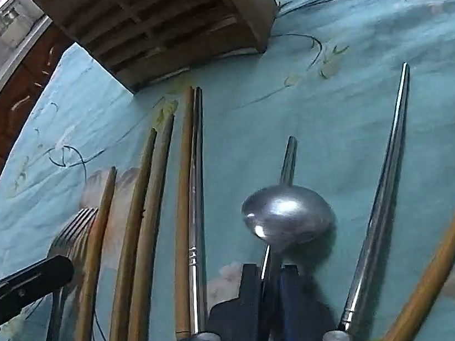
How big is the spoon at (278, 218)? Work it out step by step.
Physical size ≈ 3.1 cm
Opposite edges: (250, 230), (324, 200)
Size in the image = √((324 - 250)² + (230 - 200)²) = 80 px
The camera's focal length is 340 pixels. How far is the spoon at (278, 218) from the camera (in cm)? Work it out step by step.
Distance from the camera = focal length × physical size / size in the image = 340 × 3.1 / 80 = 13.2 cm
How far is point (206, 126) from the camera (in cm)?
20.2
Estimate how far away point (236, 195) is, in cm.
16.2
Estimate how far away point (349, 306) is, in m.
0.111
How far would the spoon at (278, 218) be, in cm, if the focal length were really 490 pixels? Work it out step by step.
Distance from the camera = focal length × physical size / size in the image = 490 × 3.1 / 80 = 19.0 cm
